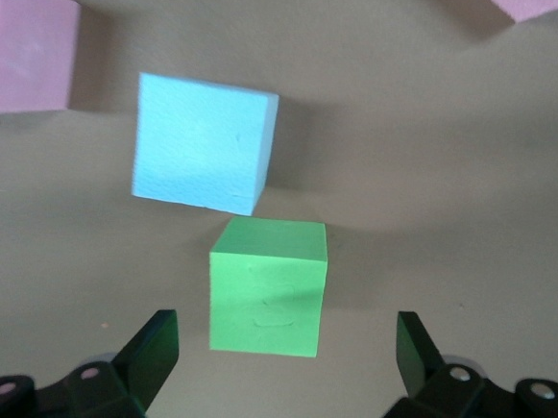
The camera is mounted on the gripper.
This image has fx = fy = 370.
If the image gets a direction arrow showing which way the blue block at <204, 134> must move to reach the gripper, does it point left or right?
right
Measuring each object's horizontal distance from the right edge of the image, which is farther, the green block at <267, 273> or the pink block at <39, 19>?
the pink block
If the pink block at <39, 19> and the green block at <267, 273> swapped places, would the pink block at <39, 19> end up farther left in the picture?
no
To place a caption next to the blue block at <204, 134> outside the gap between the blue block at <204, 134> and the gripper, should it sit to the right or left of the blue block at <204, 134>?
left
